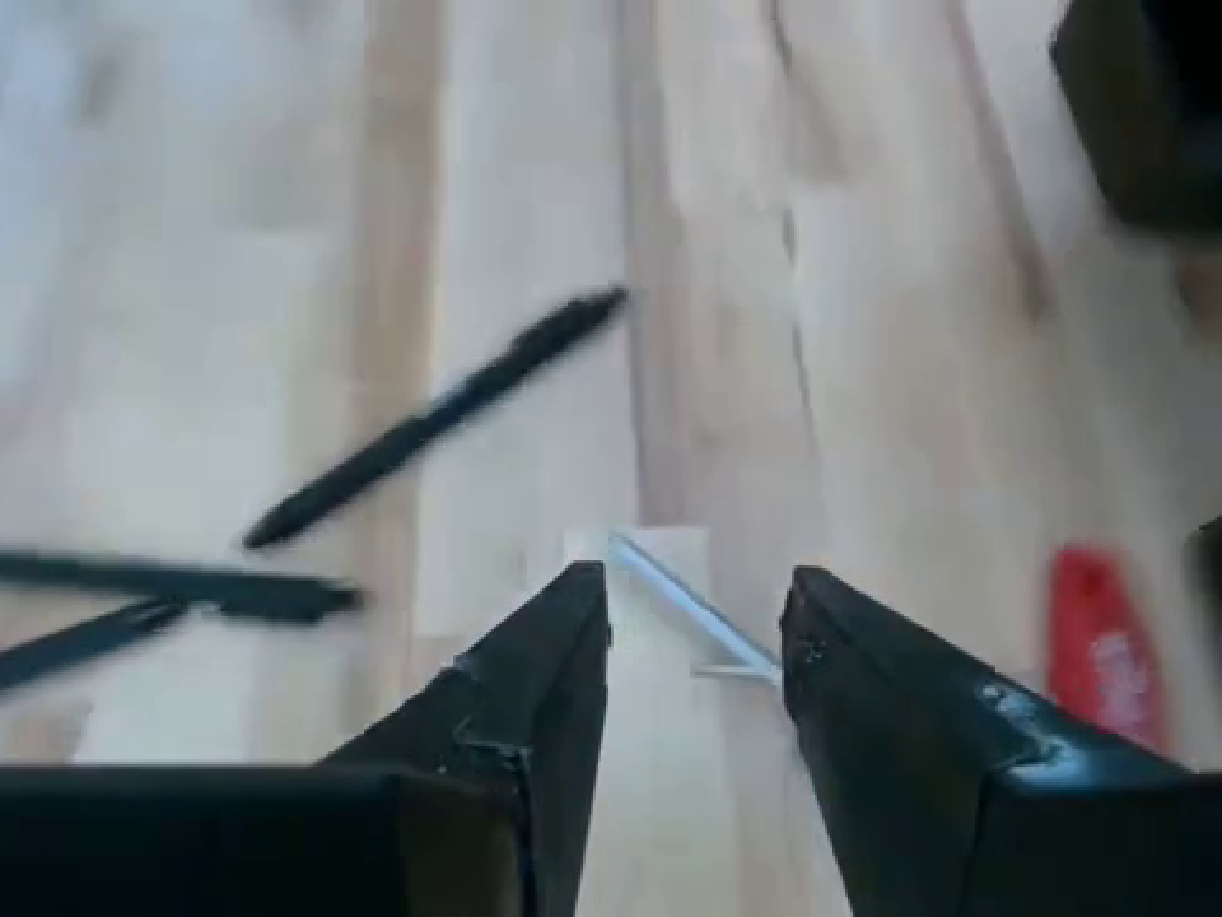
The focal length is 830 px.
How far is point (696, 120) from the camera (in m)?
0.324
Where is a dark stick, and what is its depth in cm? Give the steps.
Location: (548, 340)
Opposite edges: (254, 547), (622, 287)
Size in the image = sqrt((622 - 254)^2 + (547 - 287)^2) = 451 px
Real size ≈ 14.5 cm
Distance from the camera = focal length * real size / size in the image = 830 * 14.5 / 451 = 26.7 cm
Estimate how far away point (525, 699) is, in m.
0.069
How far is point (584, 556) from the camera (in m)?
0.249
